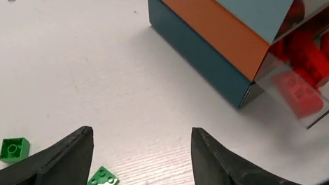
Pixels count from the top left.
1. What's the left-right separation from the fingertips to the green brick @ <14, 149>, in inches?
7.7 inches left
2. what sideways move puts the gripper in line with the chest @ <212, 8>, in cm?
7.9 centimeters right
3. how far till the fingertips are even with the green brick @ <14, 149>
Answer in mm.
118 millimeters
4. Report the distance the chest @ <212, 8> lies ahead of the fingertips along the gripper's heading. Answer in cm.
21.7 centimeters
